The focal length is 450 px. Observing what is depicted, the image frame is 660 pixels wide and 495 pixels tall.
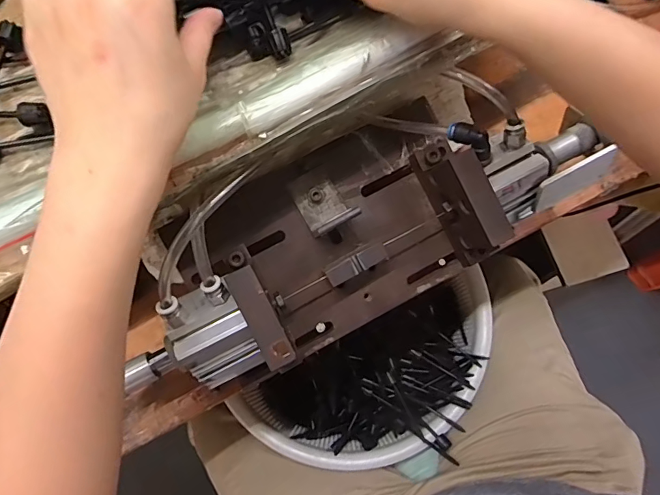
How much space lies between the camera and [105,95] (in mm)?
203

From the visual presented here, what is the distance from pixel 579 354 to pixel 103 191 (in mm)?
1263

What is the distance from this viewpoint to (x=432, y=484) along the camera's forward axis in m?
0.478

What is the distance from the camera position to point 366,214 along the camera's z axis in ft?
1.250

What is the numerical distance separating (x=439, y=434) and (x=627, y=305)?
0.860m

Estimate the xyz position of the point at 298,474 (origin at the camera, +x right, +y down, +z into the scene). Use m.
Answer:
(-0.036, 0.259, 0.515)

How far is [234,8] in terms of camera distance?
0.991 ft

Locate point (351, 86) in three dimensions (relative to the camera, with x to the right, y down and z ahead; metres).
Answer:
(0.014, -0.105, 0.295)

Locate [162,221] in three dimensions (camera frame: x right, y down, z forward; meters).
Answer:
(-0.138, -0.022, 0.372)

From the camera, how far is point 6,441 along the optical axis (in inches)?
7.64

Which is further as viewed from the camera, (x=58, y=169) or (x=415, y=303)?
(x=415, y=303)

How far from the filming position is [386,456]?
0.535m

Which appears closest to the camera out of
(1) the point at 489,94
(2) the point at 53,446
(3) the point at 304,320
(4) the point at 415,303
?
(2) the point at 53,446

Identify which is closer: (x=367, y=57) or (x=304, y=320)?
(x=367, y=57)

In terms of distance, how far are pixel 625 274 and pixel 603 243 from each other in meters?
0.261

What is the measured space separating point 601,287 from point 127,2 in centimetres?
127.1

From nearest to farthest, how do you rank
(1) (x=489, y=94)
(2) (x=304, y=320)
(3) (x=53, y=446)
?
(3) (x=53, y=446), (1) (x=489, y=94), (2) (x=304, y=320)

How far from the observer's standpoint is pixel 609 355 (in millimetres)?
1135

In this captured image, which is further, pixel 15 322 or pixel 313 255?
pixel 313 255

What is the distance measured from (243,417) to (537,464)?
0.325 m

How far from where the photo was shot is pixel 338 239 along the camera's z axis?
376 millimetres

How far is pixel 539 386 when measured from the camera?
0.524 m

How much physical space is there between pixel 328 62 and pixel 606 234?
2.929 ft
